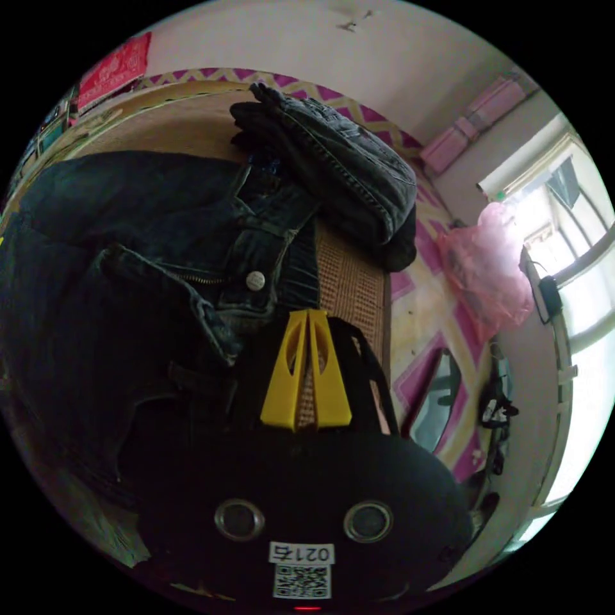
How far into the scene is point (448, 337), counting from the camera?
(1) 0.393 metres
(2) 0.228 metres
(1)
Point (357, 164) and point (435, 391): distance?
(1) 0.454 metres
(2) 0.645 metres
(1)
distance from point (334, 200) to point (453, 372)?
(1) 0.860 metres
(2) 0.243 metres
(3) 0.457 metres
(3)
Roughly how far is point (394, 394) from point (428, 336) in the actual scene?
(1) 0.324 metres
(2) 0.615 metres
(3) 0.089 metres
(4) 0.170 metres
(4)
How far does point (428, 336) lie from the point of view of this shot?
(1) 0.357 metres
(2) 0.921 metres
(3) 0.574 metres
(1)
